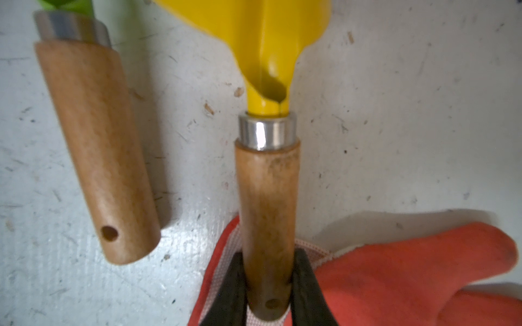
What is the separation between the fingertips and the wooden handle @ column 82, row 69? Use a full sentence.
The Euclidean distance from the gripper fingertips to the wooden handle @ column 82, row 69 is 10.5 centimeters.
